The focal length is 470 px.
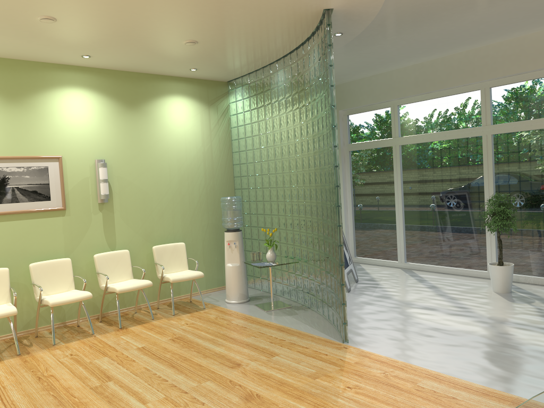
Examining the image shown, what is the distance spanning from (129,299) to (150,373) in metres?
2.46

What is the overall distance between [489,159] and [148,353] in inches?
219

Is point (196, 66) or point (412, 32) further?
point (196, 66)

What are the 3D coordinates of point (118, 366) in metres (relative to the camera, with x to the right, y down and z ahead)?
(-1.48, 1.56, 4.54)

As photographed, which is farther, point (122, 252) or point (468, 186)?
point (468, 186)

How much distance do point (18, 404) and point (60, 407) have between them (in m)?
0.41

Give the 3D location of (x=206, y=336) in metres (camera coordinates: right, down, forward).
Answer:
(-0.74, 1.48, 5.30)

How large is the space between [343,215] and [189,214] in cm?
341

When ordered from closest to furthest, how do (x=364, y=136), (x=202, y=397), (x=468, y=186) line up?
(x=202, y=397)
(x=468, y=186)
(x=364, y=136)

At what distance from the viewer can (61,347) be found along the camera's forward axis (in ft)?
17.0

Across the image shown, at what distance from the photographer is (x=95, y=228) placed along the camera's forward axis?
20.7 ft

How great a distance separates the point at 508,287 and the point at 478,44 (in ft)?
11.4

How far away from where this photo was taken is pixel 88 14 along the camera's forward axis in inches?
174

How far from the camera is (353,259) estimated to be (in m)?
9.36

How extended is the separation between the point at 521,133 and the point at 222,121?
176 inches

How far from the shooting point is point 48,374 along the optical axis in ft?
14.6

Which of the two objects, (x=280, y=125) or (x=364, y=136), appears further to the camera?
(x=364, y=136)

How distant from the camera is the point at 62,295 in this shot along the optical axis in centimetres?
554

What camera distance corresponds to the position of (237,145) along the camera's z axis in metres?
7.59

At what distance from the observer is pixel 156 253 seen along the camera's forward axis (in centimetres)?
663

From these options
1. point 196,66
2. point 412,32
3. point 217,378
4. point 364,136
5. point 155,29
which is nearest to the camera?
point 217,378

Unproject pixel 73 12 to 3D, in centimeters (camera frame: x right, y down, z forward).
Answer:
(-183, -177, 435)

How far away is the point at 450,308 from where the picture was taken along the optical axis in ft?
19.1
